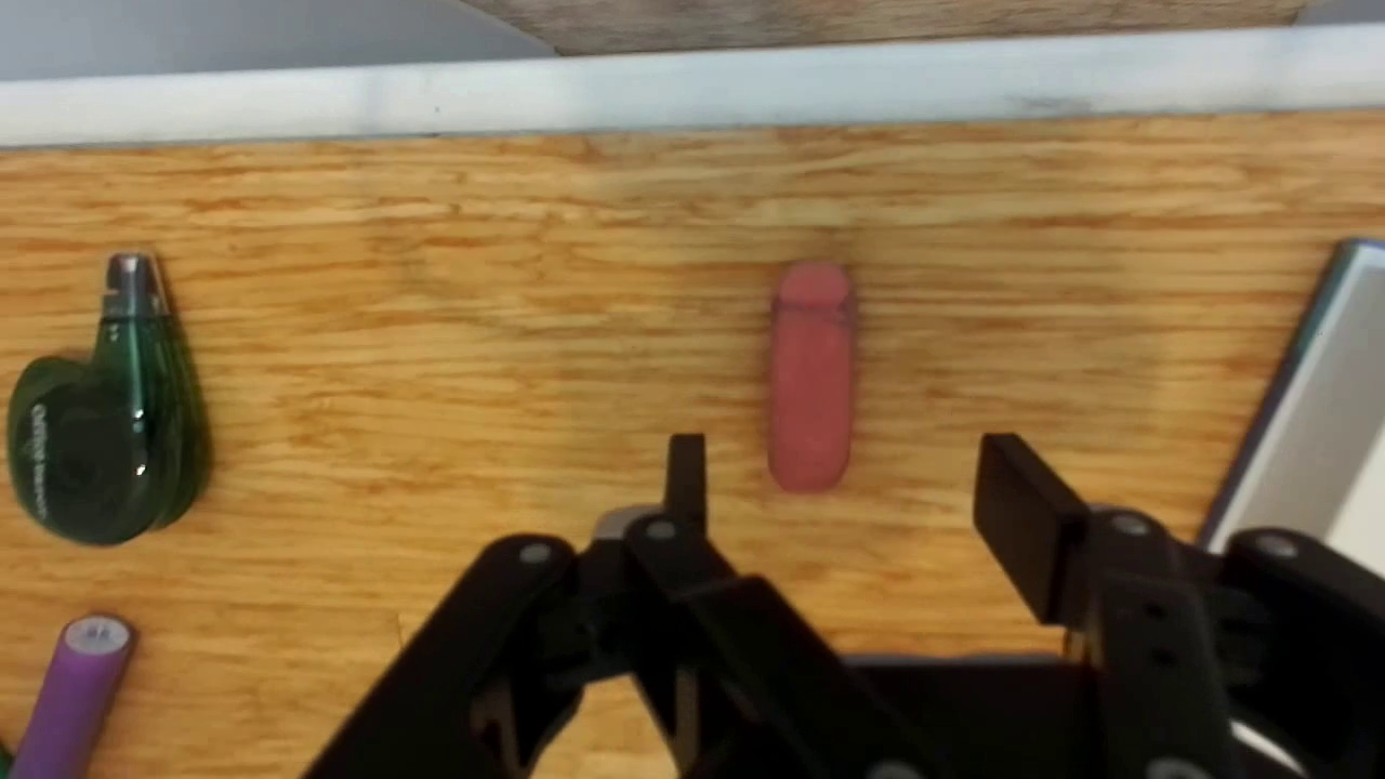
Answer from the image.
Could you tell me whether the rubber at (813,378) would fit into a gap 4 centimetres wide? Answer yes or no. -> yes
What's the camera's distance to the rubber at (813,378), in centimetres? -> about 18.7 centimetres
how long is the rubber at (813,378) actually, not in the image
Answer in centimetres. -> about 5.7 centimetres
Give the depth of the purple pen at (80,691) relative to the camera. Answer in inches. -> about 10.0 inches
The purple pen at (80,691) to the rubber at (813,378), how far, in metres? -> about 0.254 metres
